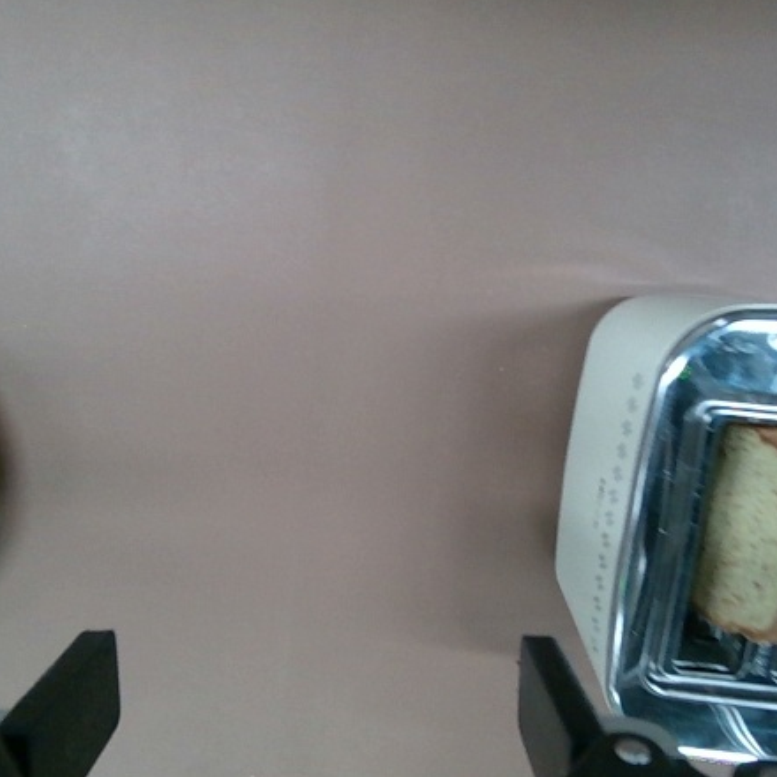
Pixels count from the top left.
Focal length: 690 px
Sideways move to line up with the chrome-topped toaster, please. right 5.9in
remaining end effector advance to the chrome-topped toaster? 9.0in
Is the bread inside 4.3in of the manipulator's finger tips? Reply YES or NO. NO
